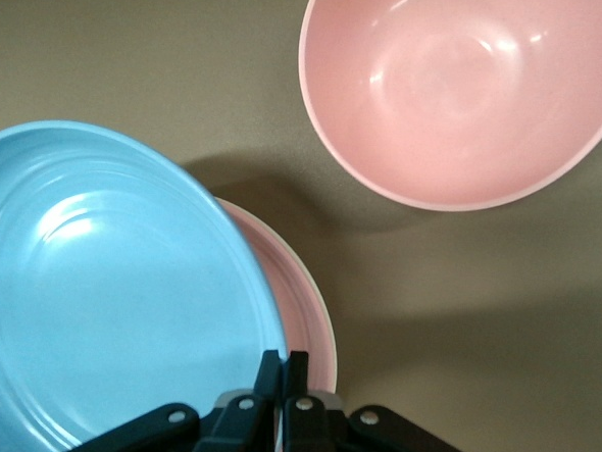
Question: If you stretched a string from the surface at column 486, row 255 straight to the surface at column 44, row 320, how long would it be (m)?
Answer: 0.235

Question: Give me the range from the camera to the blue plate seen at column 107, row 293. Give it in m. Answer "N/A" if you can't see it.
Answer: 0.195

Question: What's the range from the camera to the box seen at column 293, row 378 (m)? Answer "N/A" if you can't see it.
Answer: N/A

Question: Give the pixel coordinates of the pink plate. Answer "N/A" if you can't see it.
Answer: column 306, row 301

Question: How much distance separates the camera from the pink bowl seen at column 463, row 87 (m)? Answer "N/A" if you can't see it.
Answer: 0.203

